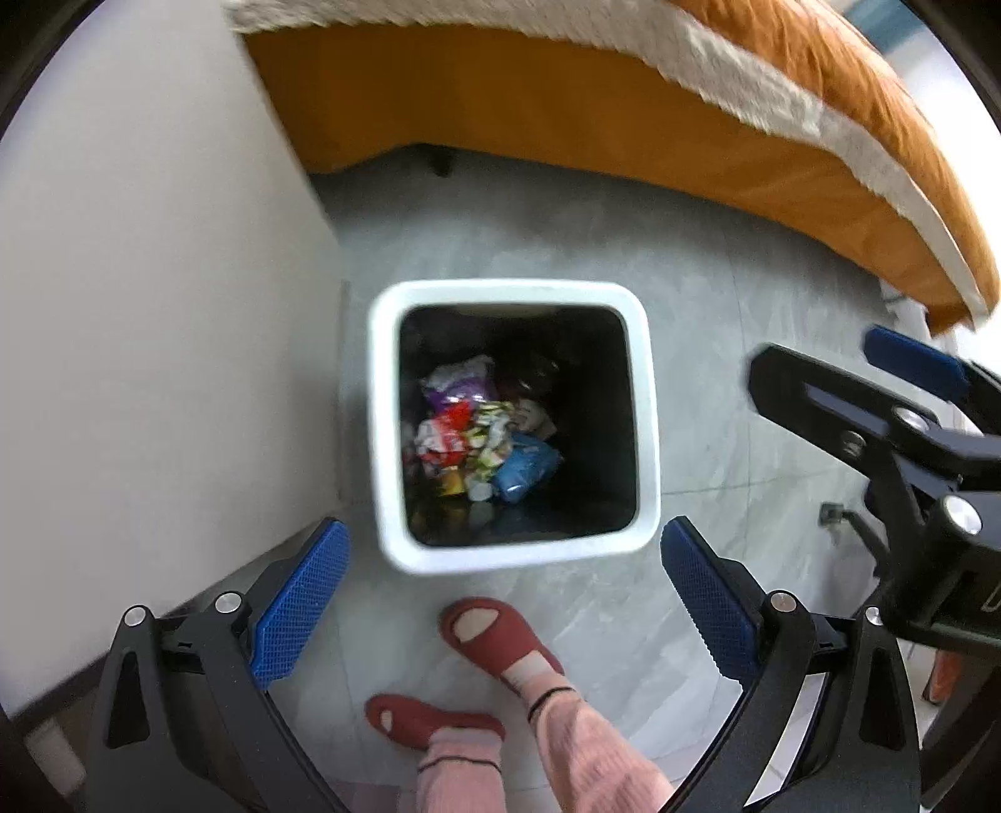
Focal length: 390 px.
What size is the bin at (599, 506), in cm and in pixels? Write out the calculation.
Actual size ~ 20.8 cm
Edges: (505, 280), (520, 565)
Size in pixels = sqrt((520 - 505)**2 + (565 - 280)**2) = 285 px
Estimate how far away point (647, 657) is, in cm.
57.8
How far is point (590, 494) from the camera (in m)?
0.387
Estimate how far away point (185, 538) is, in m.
0.147
